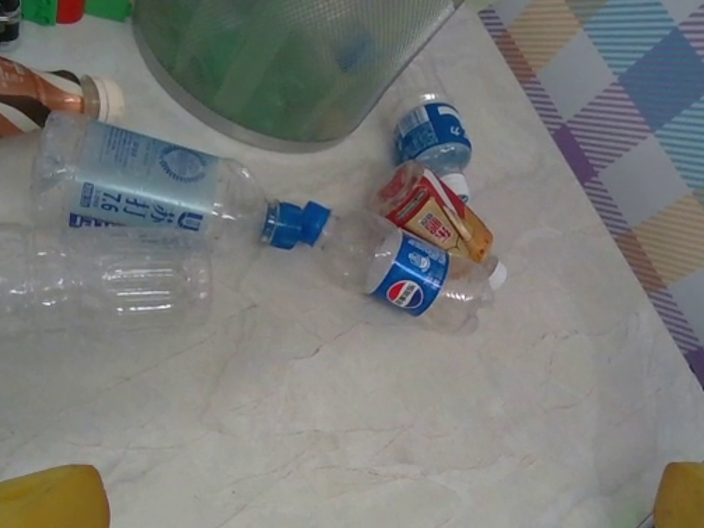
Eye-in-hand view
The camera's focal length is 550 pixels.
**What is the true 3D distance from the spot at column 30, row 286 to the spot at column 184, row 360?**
10.1 cm.

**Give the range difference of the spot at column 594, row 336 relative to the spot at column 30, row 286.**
28.0 cm.

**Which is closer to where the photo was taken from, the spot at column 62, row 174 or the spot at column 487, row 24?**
The spot at column 62, row 174.

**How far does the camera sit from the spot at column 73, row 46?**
41.5 cm.

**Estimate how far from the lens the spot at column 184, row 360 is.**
34.1 cm.

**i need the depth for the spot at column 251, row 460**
33.1 cm.

